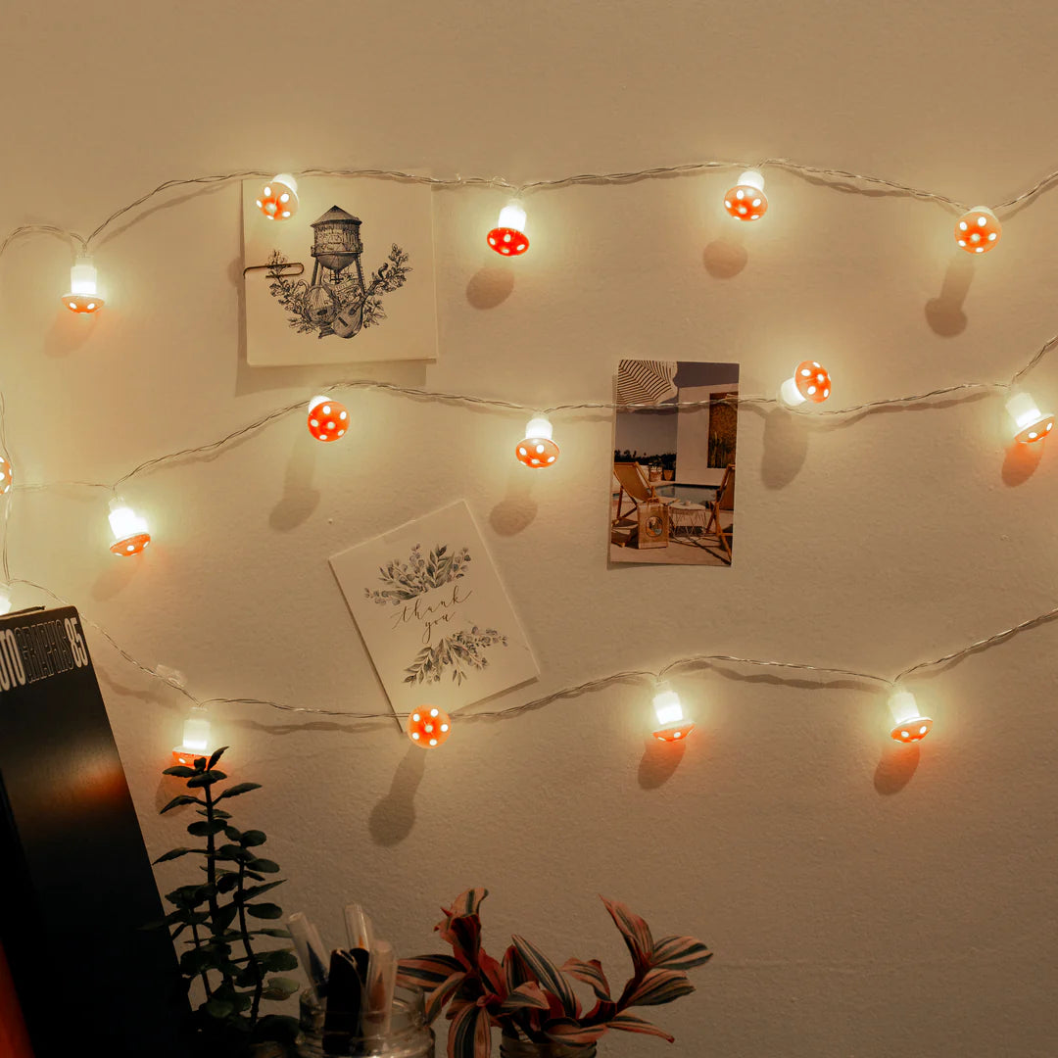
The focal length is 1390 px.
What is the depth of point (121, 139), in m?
1.029
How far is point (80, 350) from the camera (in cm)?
102.9
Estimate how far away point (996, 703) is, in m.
1.020
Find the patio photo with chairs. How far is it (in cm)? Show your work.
Location: (675, 463)
Endpoints: (669, 563), (679, 361)
Span in the image = √((679 − 669)² + (563 − 361)²) = 202 px
True span ≈ 14.8 cm
Distance = focal length × true span ÷ span in the image = 1390 × 14.8 ÷ 202 = 101.8 cm
